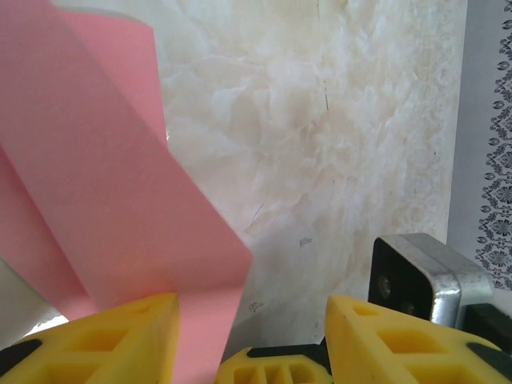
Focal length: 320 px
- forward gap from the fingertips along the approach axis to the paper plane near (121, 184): 0.9 centimeters
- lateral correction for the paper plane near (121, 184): Left
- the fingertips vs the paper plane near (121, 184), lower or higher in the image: Lower
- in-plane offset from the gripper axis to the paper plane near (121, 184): Left: 3.6 centimeters, up: 3.7 centimeters
